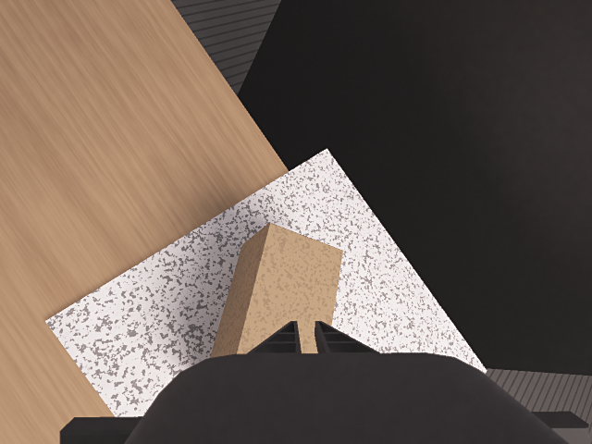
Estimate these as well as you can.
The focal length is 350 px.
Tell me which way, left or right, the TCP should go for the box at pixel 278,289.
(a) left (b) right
(a) left
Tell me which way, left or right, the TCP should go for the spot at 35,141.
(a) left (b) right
(a) left
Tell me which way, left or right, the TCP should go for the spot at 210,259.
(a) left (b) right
(a) left
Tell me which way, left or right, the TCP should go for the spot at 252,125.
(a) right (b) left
(b) left
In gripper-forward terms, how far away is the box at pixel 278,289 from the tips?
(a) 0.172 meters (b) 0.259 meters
(a) 0.172 meters
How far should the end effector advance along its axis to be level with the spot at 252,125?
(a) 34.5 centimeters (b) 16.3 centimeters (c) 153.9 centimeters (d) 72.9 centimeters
(a) 34.5 centimeters
